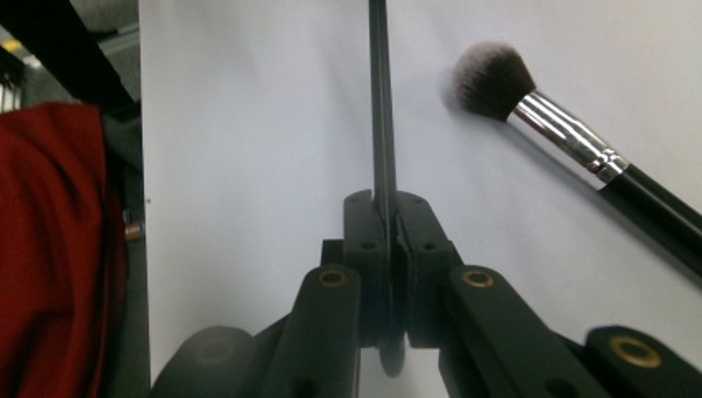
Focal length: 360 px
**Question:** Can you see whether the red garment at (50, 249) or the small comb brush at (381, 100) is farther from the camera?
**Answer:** red garment

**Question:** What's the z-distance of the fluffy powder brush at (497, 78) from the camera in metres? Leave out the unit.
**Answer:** 0.163

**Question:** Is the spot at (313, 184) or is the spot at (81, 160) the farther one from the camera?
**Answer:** spot at (81, 160)

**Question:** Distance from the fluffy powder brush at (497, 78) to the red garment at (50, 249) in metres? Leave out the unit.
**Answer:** 0.267

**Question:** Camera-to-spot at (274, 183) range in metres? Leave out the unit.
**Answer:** 0.183

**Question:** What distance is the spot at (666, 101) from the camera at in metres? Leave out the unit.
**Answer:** 0.173

